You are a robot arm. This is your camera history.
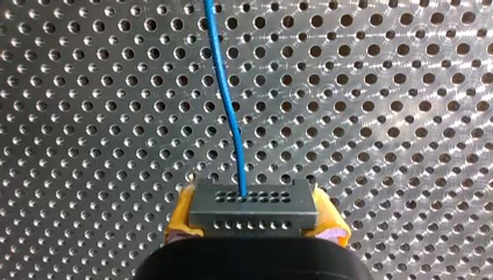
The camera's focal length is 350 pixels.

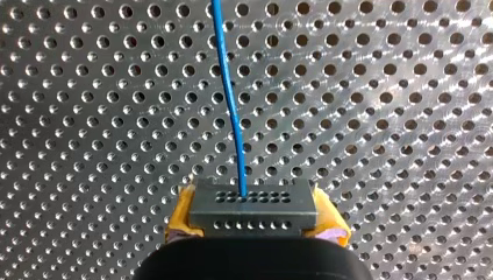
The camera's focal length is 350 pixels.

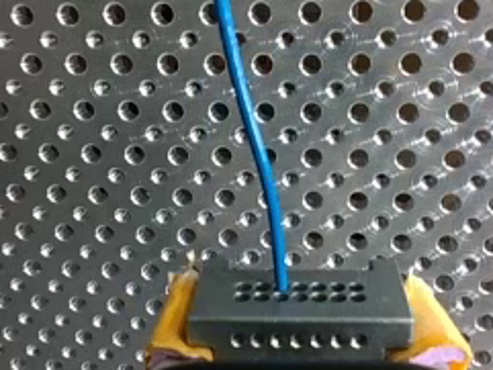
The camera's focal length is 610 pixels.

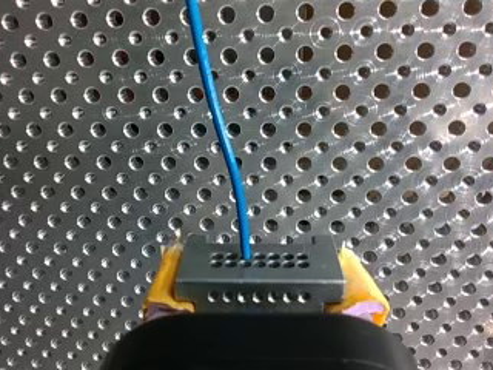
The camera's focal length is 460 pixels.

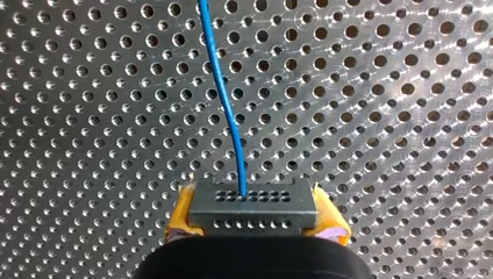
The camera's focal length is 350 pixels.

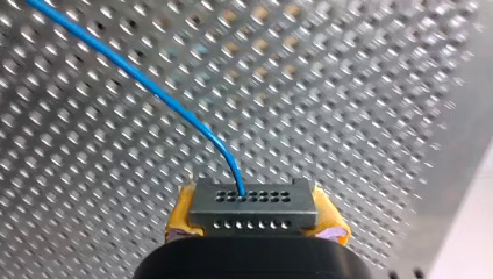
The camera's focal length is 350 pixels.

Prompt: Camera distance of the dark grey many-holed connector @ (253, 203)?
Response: approx. 0.114 metres

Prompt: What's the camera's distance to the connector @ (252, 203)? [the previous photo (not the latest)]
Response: approx. 0.114 metres

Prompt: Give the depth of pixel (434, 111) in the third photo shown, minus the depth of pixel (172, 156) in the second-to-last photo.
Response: -0.041 metres

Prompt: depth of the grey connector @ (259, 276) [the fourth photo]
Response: approx. 0.112 metres

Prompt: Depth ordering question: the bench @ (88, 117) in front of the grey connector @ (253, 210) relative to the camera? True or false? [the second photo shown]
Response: false

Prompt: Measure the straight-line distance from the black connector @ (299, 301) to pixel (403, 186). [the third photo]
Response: approx. 0.163 metres

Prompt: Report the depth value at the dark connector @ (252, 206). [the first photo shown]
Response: approx. 0.113 metres

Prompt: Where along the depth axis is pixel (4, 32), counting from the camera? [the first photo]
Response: approx. 0.274 metres

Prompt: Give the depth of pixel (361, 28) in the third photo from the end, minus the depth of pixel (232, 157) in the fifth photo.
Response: -0.047 metres

